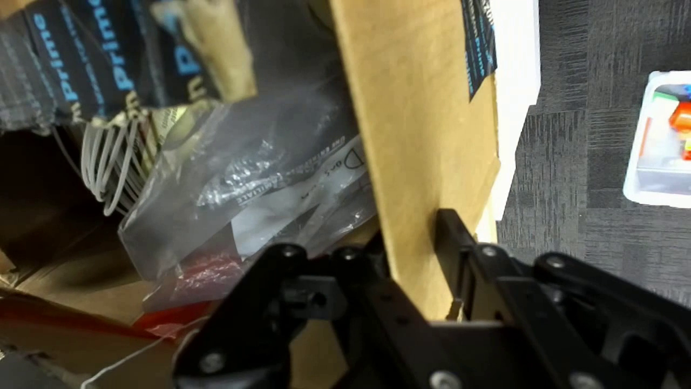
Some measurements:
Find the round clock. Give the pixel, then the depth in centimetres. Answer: can't see any round clock
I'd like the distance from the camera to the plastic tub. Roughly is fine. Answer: 108 centimeters
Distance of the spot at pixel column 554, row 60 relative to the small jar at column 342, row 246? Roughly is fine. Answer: no small jar in view
